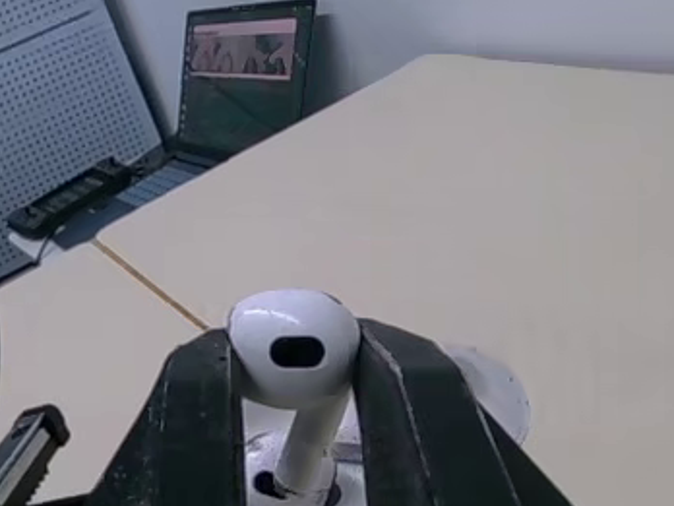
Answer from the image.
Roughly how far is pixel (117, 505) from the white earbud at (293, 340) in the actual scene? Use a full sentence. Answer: From pixel (117, 505) to the white earbud at (293, 340) it is 3 centimeters.
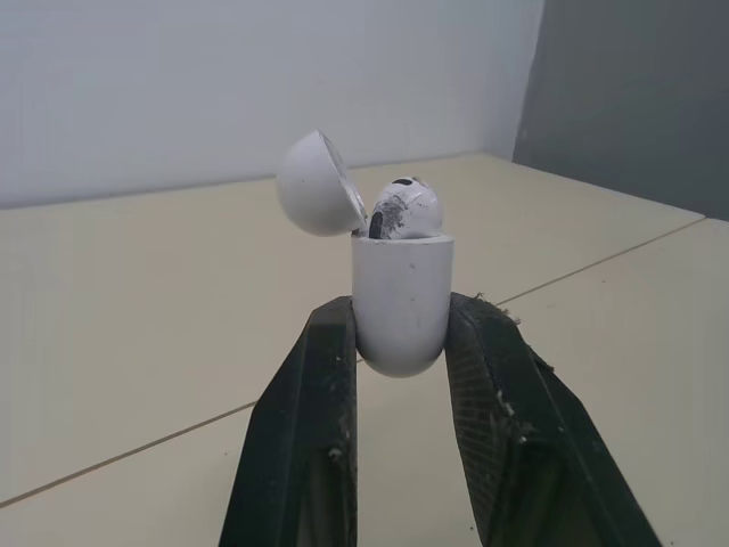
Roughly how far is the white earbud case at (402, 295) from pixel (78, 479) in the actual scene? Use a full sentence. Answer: From the white earbud case at (402, 295) to pixel (78, 479) it is 19 centimeters.
